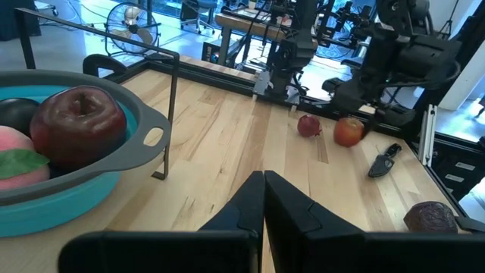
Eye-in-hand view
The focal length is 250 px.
Which arrow key, right or left, moves a cursor on this image from the red fruit at (308, 123) toward the pink fruit at (14, 140)?
left
Wiping the photo from its right edge toward its left edge, which gets reached sooner, the pink fruit at (14, 140) or the red fruit at (308, 123)?
the red fruit
Which side of the bowl at (39, 205) do I nudge, right or left, so it ends up closer to the middle of the image?
left
